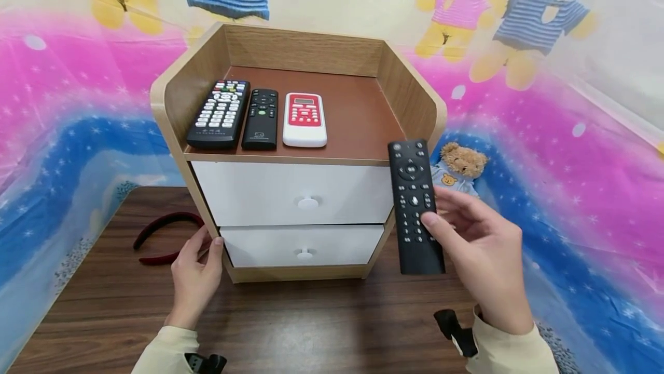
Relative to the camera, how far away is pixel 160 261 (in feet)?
1.881

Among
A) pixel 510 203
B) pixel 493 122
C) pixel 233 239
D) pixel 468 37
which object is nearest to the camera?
pixel 233 239

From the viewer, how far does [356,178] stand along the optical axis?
1.189 feet

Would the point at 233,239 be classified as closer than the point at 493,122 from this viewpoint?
Yes

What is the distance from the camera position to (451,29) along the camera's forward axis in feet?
1.871

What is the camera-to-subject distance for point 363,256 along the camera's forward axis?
0.528 m

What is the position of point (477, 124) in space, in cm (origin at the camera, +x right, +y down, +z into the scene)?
(41.0, -20.9, 75.6)

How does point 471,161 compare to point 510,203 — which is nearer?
point 510,203

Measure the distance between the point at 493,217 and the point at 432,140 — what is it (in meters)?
0.116

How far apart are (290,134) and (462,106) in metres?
0.584

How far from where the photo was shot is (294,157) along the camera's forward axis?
1.028ft

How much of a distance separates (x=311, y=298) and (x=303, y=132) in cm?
42.8

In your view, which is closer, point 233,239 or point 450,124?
point 233,239

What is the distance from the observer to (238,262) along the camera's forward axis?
1.632 feet

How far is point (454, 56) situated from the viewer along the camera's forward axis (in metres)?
0.609

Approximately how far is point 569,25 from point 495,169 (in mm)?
375

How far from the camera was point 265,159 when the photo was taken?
0.305m

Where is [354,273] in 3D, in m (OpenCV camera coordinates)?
(0.041, 0.214, 0.591)

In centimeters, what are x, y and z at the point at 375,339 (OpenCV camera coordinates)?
(8.0, 34.3, 53.4)

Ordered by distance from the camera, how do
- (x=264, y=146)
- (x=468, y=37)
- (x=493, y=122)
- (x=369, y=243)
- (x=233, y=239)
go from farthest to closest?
(x=493, y=122)
(x=468, y=37)
(x=369, y=243)
(x=233, y=239)
(x=264, y=146)

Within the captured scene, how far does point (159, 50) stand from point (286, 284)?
60.1 cm

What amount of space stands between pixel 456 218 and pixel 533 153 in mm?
461

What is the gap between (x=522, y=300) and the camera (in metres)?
0.236
